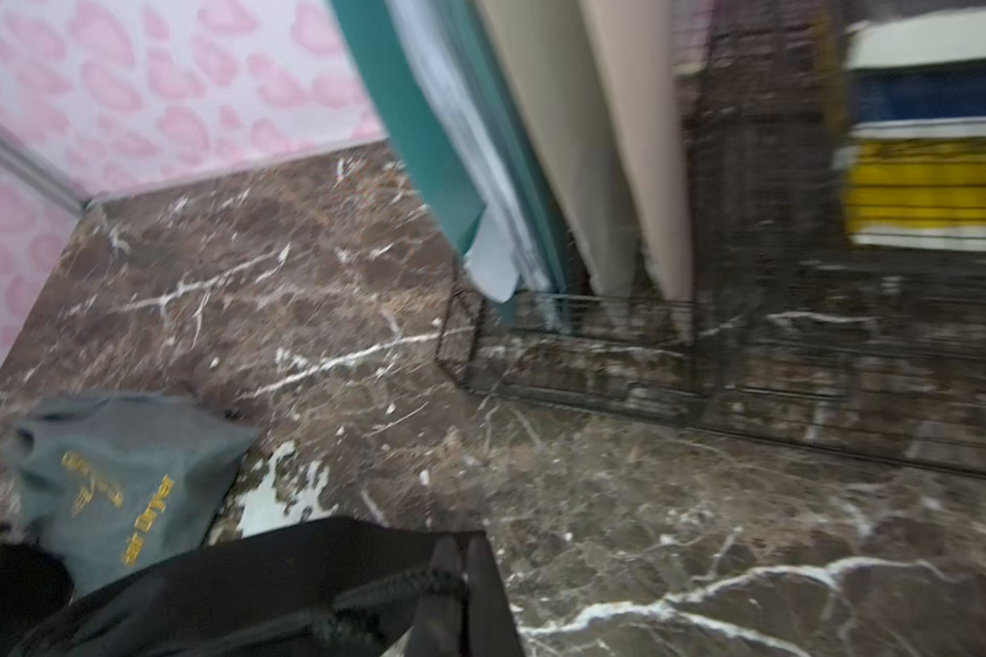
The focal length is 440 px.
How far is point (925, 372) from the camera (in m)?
0.308
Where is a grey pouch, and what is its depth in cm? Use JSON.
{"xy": [124, 466], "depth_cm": 37.1}
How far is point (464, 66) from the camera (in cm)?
18.3
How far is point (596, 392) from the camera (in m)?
0.365
